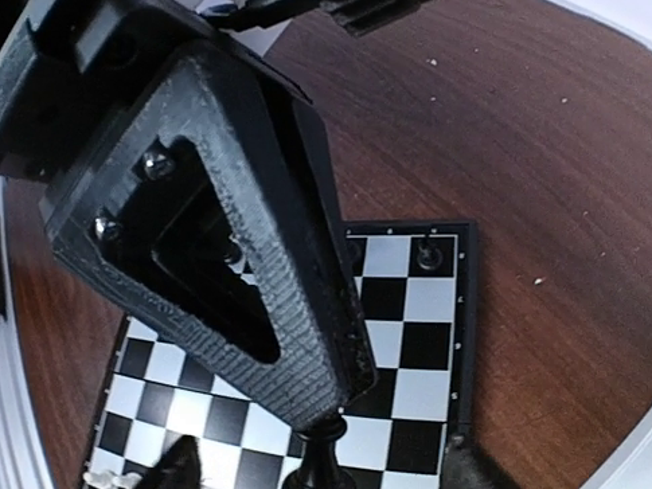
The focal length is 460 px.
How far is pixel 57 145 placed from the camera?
0.091 m

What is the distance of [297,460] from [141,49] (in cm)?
25.3

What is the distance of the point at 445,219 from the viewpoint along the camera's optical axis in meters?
0.336

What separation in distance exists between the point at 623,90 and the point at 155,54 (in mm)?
416

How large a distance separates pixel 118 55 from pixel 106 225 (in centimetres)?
3.8

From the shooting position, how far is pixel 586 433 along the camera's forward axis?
0.762ft

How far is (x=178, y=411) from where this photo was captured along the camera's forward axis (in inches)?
11.89

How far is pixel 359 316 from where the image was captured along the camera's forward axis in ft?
0.335

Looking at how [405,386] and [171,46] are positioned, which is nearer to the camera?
[171,46]

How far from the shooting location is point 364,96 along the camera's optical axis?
430 mm

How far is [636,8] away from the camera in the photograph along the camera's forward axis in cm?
36.0

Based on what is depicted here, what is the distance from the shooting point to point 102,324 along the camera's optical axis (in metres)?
0.383

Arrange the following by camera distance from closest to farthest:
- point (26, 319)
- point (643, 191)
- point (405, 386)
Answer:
point (405, 386)
point (643, 191)
point (26, 319)

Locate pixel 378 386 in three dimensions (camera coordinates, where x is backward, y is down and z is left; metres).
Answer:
(-0.274, 0.088, -0.033)

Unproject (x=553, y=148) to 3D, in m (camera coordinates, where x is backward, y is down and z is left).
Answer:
(-0.338, -0.077, -0.187)

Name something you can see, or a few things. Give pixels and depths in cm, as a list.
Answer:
- corner square (429, 255): 30.6 cm

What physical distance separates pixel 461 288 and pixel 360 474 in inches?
5.28
